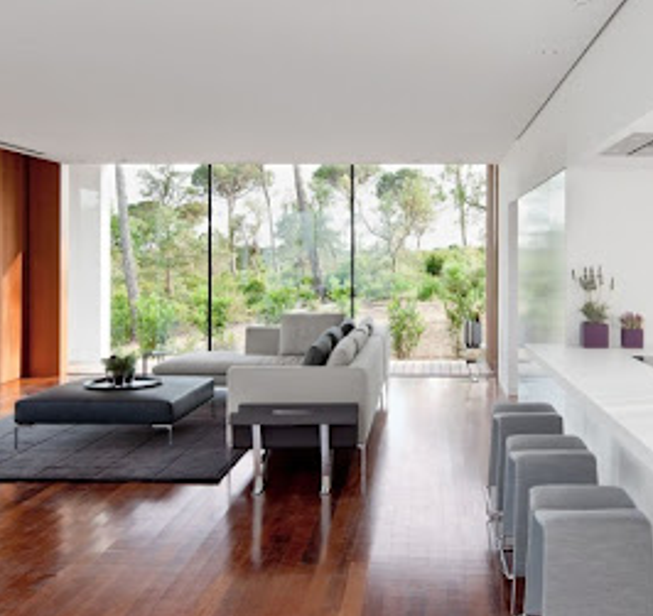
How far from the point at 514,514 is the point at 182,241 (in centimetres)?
1047

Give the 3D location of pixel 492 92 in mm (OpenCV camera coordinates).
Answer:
(1110, -1432, 7392)

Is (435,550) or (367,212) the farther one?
(367,212)

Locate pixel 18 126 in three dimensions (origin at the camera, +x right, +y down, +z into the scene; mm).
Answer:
(-2549, -1505, 9658)

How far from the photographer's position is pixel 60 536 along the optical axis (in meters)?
5.69

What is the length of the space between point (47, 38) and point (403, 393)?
6.53 metres

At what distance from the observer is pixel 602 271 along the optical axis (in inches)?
243

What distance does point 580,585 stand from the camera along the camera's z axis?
312cm

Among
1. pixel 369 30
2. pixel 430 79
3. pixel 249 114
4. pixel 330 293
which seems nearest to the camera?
pixel 369 30

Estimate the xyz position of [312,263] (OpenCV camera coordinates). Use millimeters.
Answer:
(-149, -549, 14184)

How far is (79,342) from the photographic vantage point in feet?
46.3

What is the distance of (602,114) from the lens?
206 inches

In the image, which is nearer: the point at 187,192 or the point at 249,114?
the point at 249,114

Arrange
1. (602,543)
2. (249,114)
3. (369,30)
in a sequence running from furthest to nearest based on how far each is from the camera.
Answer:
1. (249,114)
2. (369,30)
3. (602,543)

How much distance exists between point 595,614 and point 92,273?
11652 mm

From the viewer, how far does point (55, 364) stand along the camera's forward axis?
13689 millimetres

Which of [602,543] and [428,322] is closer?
[602,543]

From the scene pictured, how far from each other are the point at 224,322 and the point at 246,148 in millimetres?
3745

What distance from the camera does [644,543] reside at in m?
3.09

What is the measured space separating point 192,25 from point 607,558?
3.58m

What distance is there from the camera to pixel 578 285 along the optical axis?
618cm

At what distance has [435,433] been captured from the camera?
8.98 m

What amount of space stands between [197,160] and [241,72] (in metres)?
5.48
